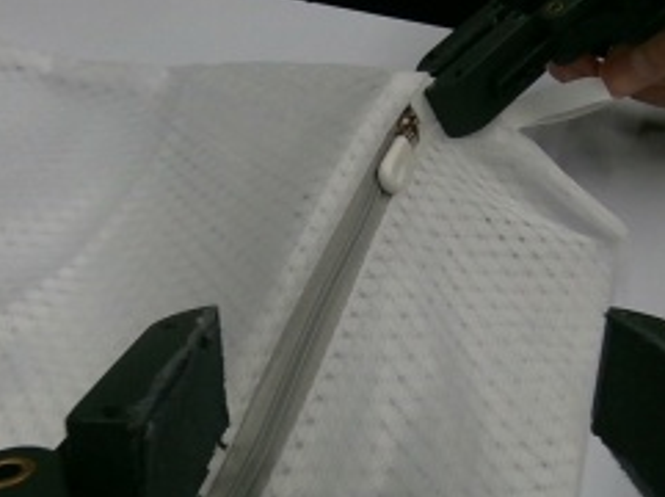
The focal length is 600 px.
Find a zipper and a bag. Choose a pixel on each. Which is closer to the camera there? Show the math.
Zipper: pixel (288, 379), depth: about 15.8 cm
Bag: pixel (31, 200), depth: about 22.6 cm
Comparison: 15.8 < 22.6
Closer to the camera: zipper
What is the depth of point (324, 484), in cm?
15.2
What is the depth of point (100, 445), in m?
0.07
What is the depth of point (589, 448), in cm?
17.7
